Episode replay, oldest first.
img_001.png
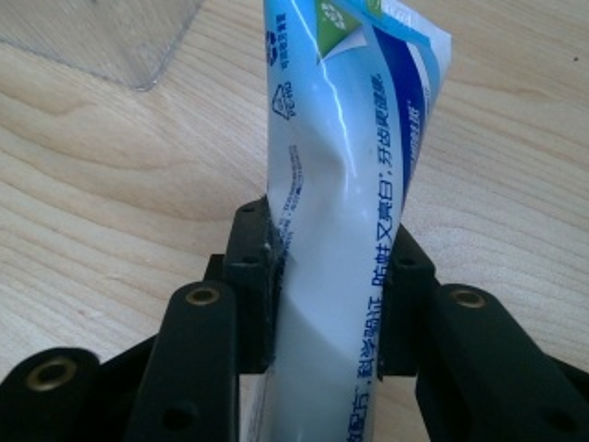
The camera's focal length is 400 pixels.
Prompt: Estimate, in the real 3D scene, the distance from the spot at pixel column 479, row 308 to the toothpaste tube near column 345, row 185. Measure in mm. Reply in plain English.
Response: The segment joining the spot at pixel column 479, row 308 and the toothpaste tube near column 345, row 185 has a length of 32 mm.

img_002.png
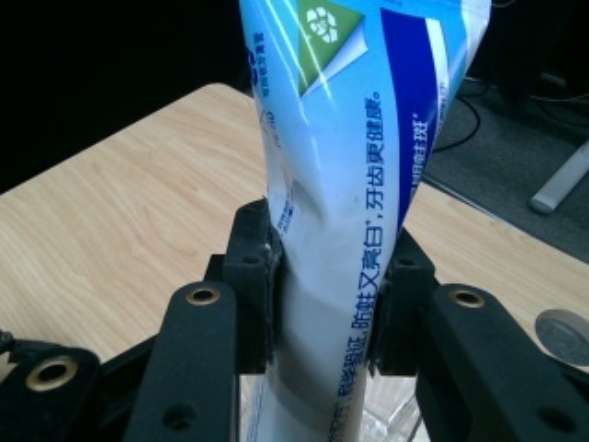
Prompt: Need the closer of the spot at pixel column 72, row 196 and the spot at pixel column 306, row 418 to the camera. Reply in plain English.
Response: The nearer to the camera, of the spot at pixel column 72, row 196 and the spot at pixel column 306, row 418, is the spot at pixel column 306, row 418.

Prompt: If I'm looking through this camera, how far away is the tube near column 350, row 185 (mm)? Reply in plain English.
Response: The tube near column 350, row 185 appears at a camera distance of 73 mm.

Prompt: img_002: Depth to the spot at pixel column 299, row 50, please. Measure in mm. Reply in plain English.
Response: The depth at the spot at pixel column 299, row 50 is 70 mm.

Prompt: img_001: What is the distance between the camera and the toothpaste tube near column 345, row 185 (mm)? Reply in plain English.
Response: The distance between the lens and the toothpaste tube near column 345, row 185 is 72 mm.

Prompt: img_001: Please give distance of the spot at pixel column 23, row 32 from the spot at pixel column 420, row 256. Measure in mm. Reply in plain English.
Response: The spot at pixel column 23, row 32 and the spot at pixel column 420, row 256 sit about 175 mm from each other.

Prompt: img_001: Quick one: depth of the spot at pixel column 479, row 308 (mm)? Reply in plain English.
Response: Along the camera's viewing axis, the spot at pixel column 479, row 308 is 72 mm out.

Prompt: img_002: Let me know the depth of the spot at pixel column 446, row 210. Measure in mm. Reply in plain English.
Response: From where the picture was taken, the spot at pixel column 446, row 210 is about 429 mm away.

